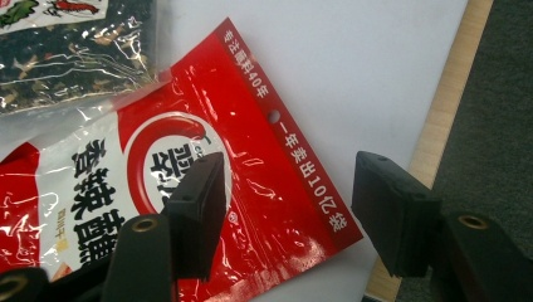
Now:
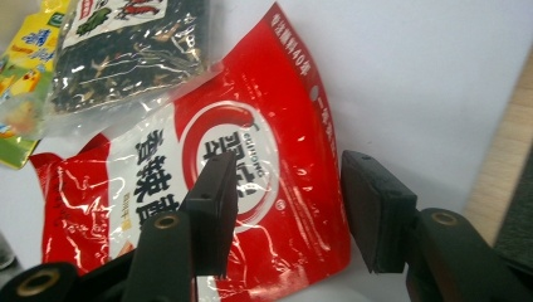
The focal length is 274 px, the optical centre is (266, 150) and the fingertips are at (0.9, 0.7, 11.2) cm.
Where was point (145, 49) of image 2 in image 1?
[82, 52]
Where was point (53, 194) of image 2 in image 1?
out of view
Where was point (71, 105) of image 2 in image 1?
out of view
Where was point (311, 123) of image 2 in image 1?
[268, 140]
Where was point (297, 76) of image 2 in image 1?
[253, 96]
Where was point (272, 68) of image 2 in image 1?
[223, 82]
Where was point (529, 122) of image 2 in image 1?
[441, 137]
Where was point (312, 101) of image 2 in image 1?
[272, 123]
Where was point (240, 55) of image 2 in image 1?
[190, 67]
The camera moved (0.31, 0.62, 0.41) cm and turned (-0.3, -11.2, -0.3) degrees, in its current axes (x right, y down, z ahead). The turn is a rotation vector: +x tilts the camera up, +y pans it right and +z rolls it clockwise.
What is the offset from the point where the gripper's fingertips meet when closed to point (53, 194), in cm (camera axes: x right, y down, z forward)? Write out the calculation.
In image 1: out of view, so can't triangulate
Depth ≈ 18.4 cm
Right of the camera = (x − centre x) × depth ÷ focal length = (53 − 266) × 18.4 ÷ 274 = -14.3 cm
Down from the camera = (y − centre y) × depth ÷ focal length = (194 − 150) × 18.4 ÷ 274 = 3.0 cm
From the fingertips = (right, down, depth) − fingertips = (-14.3, 3.0, 18.4) − (0.9, 0.7, 11.2) = (-15.2, 2.3, 7.2) cm
Between the fingers? no
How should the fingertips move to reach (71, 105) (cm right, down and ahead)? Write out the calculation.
In image 1: out of view, so can't triangulate
Depth ≈ 22.3 cm
Right of the camera ≈ -16.0 cm
Down from the camera ≈ -3.8 cm
From the fingertips = (right, down, depth) − fingertips = (-16.0, -3.8, 22.3) − (0.9, 0.7, 11.2) = (-16.9, -4.5, 11.1) cm
Between the fingers? no
